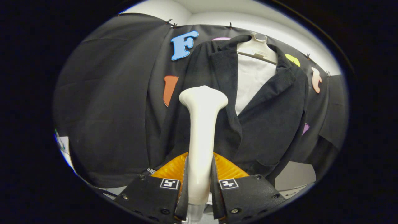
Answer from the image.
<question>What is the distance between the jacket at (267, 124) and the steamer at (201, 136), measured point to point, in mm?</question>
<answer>192 mm</answer>
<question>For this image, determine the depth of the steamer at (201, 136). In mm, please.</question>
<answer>125 mm</answer>
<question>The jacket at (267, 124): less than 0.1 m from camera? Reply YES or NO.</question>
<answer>NO</answer>
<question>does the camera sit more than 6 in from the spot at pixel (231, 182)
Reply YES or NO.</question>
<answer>NO</answer>
